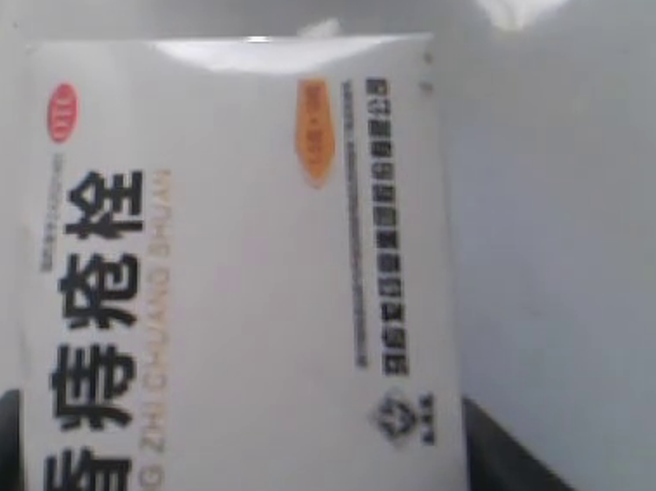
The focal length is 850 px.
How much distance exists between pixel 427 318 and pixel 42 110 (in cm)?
5.1

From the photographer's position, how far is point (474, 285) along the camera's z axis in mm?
176

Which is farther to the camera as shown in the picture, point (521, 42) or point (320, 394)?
point (521, 42)

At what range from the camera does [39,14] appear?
0.657 ft

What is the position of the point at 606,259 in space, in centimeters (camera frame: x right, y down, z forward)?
(5.5, 0.3, 17.9)

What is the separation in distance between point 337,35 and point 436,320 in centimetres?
11.8

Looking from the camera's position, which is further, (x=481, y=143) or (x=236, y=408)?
(x=481, y=143)

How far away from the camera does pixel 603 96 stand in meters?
0.194

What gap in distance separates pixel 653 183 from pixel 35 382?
140mm

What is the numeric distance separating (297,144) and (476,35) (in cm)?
11.3

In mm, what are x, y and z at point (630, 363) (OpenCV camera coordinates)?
(57, 22, 170)

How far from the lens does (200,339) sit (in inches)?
3.64

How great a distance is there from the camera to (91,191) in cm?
9.6

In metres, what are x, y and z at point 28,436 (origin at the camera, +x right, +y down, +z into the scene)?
(-0.032, 0.020, 0.089)

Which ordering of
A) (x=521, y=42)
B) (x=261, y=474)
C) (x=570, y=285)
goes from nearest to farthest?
1. (x=261, y=474)
2. (x=570, y=285)
3. (x=521, y=42)

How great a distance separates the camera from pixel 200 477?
89 mm

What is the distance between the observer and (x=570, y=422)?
16.5 centimetres

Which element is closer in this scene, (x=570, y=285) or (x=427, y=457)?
(x=427, y=457)

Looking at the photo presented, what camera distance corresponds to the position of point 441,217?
3.90 inches

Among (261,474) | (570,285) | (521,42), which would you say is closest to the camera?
(261,474)

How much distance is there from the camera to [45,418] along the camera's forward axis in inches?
3.53
